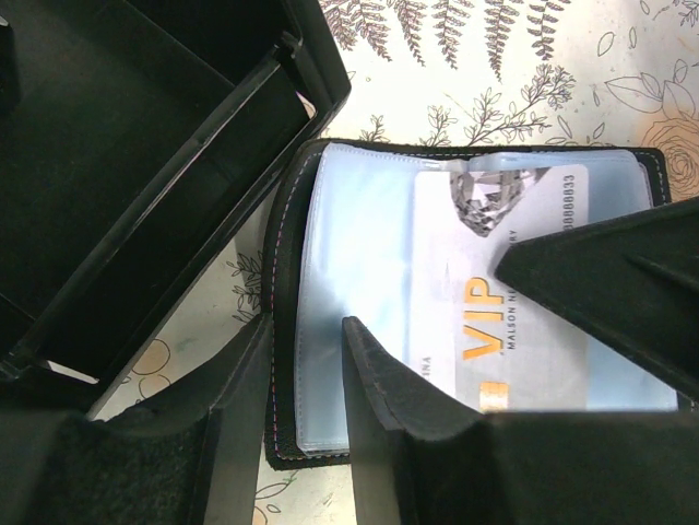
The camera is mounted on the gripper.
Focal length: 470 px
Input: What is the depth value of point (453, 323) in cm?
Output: About 15.7 cm
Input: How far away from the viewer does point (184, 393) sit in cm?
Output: About 8.3 cm
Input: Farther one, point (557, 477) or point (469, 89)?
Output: Point (469, 89)
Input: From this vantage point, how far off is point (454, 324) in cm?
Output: About 15.7 cm
